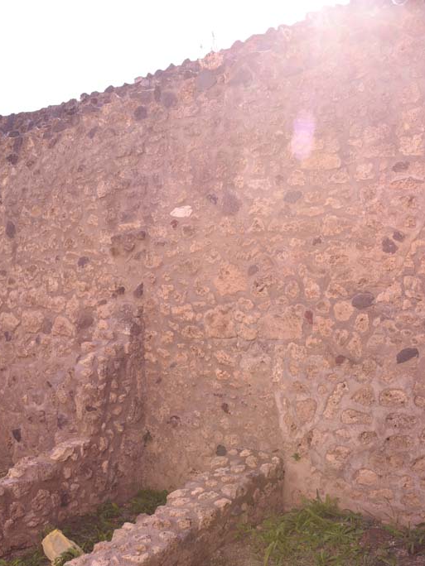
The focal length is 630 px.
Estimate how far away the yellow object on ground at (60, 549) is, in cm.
389.0
